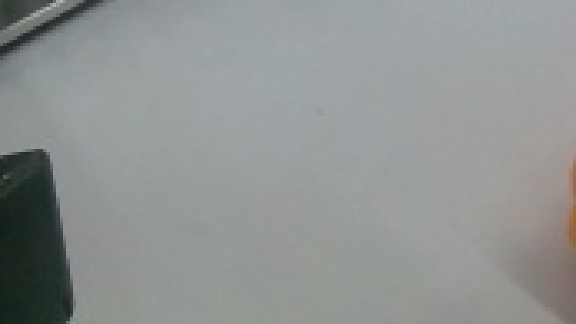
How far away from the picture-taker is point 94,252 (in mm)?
270

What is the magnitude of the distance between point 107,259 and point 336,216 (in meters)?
0.083

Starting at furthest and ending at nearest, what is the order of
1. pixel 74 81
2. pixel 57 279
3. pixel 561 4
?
pixel 74 81
pixel 561 4
pixel 57 279

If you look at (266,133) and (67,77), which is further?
(67,77)

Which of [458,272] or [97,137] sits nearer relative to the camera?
[458,272]

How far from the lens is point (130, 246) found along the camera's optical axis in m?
0.269

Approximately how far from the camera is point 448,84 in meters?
0.297

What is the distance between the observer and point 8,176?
0.077 m

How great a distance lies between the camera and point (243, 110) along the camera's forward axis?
308mm

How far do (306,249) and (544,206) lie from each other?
0.279 feet

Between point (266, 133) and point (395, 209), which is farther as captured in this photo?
point (266, 133)

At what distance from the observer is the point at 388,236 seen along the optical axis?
0.817 ft

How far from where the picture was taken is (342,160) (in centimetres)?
27.9

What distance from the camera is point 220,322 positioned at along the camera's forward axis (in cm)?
23.9

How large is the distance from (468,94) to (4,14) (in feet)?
0.734

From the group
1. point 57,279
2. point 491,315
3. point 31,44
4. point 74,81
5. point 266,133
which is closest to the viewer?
point 57,279

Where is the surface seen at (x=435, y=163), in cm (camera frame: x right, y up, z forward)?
(5.6, -0.1, 26.8)

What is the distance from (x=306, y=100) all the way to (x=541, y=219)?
112 mm

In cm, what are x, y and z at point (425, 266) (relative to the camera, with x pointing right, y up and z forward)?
(4.7, -3.5, 23.8)

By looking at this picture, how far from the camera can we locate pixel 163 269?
0.848ft

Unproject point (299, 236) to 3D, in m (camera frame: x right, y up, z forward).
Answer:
(0.005, -0.027, 0.257)

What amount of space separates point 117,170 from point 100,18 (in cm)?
11.0

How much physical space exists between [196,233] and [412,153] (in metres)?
0.086
